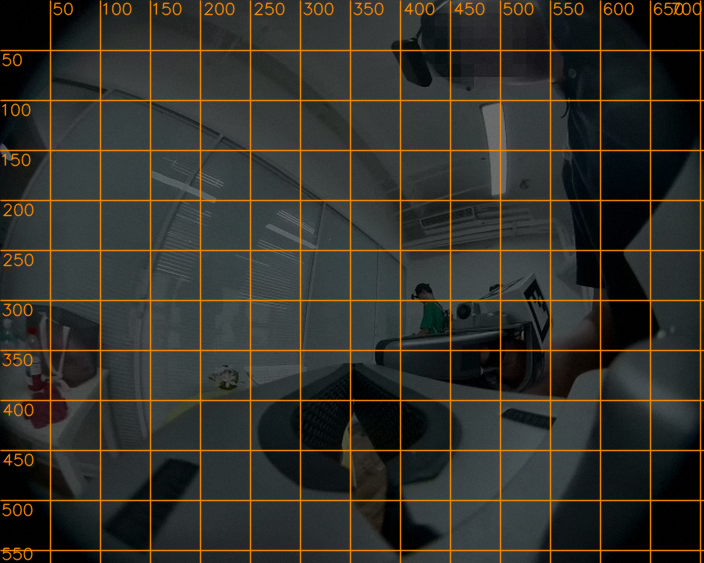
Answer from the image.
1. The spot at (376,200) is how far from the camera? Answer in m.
2.51
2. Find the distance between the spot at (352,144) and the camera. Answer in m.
1.98
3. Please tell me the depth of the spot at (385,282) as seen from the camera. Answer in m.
2.50
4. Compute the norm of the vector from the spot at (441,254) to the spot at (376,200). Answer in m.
1.72
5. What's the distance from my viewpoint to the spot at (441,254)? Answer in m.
3.11
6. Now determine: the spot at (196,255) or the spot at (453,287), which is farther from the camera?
spot at (453,287)
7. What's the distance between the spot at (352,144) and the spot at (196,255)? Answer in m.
2.39
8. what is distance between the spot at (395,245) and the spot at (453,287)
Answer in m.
1.36
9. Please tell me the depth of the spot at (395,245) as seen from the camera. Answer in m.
2.90
